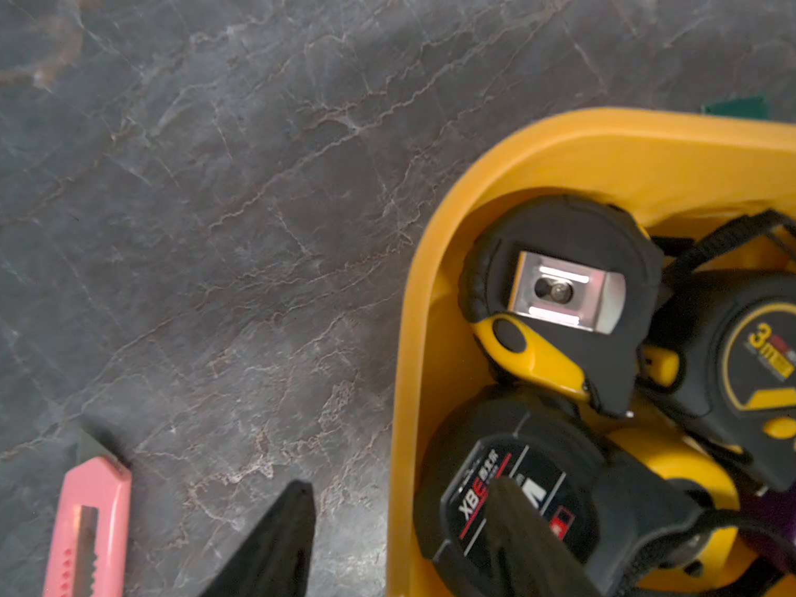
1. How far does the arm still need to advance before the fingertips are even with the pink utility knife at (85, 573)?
1.6 cm
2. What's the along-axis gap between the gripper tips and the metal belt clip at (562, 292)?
3.9 cm
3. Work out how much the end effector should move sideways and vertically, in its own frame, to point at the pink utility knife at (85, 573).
12.1 cm to the left; 6.2 cm down
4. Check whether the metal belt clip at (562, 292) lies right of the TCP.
yes
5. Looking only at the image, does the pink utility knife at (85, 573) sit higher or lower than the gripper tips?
lower
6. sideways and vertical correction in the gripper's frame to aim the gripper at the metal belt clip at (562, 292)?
5.4 cm to the right; 4.1 cm up
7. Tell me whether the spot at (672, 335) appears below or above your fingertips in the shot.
above
